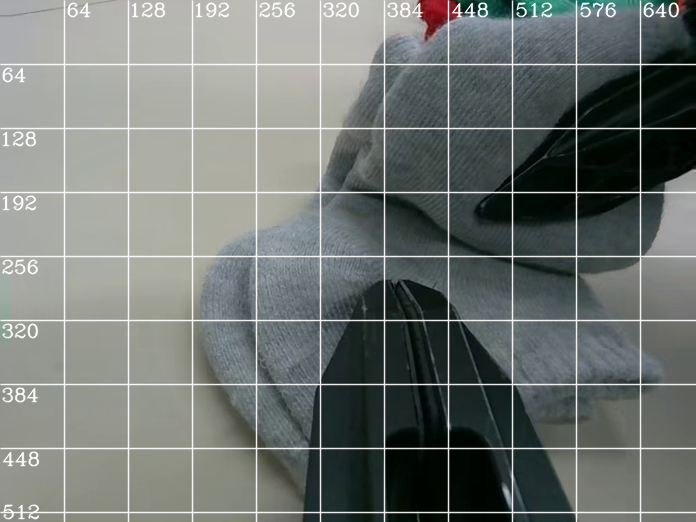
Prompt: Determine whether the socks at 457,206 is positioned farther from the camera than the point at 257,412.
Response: yep

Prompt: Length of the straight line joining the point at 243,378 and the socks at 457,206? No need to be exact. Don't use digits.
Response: seven centimetres

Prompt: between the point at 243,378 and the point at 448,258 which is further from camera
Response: the point at 448,258

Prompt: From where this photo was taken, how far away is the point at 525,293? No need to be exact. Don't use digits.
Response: eleven centimetres

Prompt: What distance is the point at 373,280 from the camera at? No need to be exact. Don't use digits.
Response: ten centimetres

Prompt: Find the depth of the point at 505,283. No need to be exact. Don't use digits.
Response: twelve centimetres

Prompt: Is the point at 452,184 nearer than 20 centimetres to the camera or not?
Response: yep

